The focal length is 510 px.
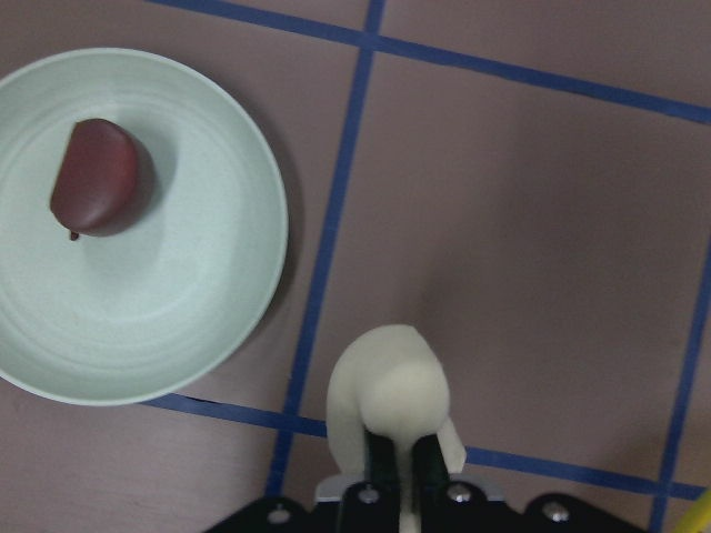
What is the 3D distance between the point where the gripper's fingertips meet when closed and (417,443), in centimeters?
2.0

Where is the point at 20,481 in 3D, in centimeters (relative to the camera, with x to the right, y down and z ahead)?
(-20.3, 12.9, 30.5)

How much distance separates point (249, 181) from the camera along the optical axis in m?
0.30

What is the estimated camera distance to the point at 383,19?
31.7 centimetres

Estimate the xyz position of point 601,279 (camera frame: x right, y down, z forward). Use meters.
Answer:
(0.151, 0.009, 0.322)

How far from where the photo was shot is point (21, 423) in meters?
0.31

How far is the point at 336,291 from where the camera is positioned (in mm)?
315

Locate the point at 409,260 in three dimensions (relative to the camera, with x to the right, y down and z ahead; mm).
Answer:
(30, -3, 317)

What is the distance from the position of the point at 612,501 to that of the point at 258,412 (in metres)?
0.23

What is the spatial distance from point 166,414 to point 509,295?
0.22 meters

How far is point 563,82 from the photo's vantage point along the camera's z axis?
0.32 meters

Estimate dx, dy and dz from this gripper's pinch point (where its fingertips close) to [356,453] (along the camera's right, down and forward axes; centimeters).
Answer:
(-1.3, 0.3, 0.7)

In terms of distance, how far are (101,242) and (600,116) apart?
12.43 inches

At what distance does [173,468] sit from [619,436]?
276mm

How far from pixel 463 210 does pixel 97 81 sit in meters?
0.23

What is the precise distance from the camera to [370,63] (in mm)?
316

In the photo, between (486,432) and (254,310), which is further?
(486,432)

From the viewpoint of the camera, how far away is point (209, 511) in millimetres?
310

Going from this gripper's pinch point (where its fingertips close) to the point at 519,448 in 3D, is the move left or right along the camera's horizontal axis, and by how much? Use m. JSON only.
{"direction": "right", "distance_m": 0.087}

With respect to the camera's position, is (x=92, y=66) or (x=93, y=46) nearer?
(x=92, y=66)

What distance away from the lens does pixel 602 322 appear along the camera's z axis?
322mm

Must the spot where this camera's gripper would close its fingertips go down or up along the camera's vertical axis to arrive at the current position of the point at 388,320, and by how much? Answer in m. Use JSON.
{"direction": "up", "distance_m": 0.025}

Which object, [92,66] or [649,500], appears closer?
[92,66]

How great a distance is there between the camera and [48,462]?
0.31m

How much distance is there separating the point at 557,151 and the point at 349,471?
241mm
